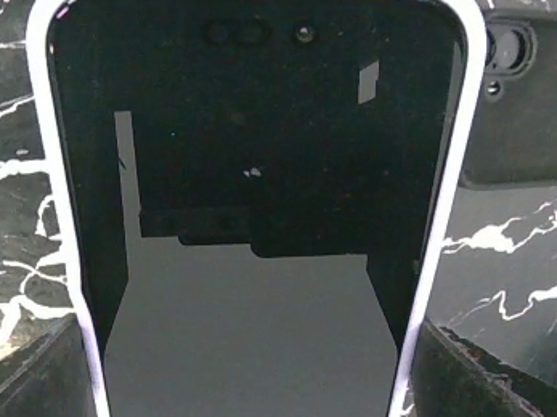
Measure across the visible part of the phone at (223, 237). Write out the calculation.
Real size ≈ 7.4 cm
Opposite edges: (61, 237), (442, 237)
Size in pixels = 442 - 61 = 381 px
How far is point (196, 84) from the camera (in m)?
0.104
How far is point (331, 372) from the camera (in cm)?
14.5
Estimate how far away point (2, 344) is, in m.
0.220
